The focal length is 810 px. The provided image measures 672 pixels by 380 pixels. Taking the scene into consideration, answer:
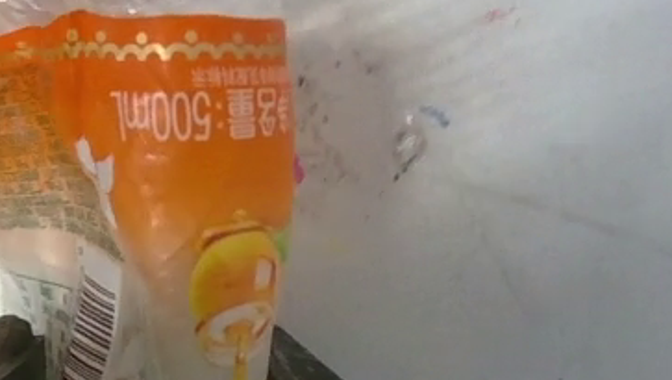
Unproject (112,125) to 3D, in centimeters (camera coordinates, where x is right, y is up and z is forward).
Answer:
(-2.8, 0.8, 9.8)

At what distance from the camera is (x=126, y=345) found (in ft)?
0.344

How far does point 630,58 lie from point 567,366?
5.0 centimetres

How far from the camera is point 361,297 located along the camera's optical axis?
14.9 cm

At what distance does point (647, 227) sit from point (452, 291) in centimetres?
3.1

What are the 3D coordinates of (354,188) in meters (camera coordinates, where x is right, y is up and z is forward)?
(0.003, 0.000, 0.147)

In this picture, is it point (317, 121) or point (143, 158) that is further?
point (317, 121)

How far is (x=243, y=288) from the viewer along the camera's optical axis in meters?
0.106

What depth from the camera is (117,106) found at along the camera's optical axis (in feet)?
0.321

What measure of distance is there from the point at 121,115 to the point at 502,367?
0.083 metres

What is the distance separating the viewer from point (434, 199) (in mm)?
145

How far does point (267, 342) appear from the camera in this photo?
0.110 meters

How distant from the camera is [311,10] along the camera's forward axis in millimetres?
145

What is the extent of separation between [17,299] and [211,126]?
0.048 meters

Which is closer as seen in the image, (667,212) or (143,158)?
(143,158)

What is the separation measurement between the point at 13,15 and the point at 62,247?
0.034 metres

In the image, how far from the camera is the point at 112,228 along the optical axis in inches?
4.04

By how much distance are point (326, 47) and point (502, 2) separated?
0.029 metres

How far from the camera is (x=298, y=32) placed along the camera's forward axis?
14.6cm

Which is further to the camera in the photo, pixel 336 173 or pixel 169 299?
pixel 336 173

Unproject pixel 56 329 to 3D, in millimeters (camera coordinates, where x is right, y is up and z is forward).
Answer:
(-41, -21, 113)
